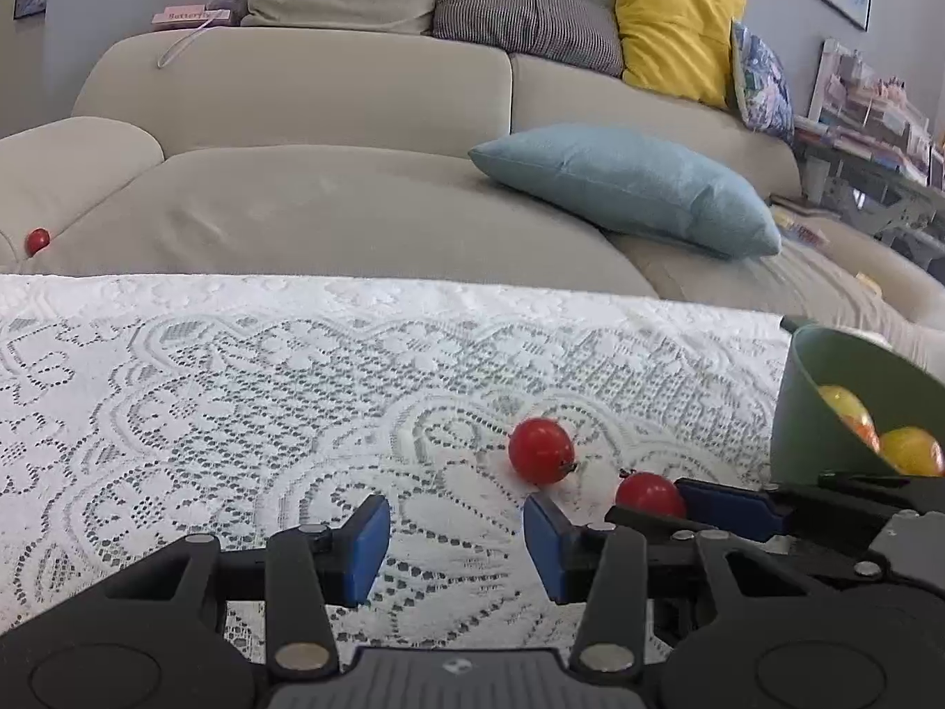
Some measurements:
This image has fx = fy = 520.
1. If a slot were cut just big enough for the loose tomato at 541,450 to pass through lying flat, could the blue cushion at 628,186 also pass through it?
no
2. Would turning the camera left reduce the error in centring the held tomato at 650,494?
no
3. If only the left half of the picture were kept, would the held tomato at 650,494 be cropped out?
yes
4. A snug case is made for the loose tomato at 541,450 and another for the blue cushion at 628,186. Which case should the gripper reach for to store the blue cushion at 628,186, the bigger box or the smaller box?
the bigger box
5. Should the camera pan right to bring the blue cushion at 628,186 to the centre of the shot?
yes
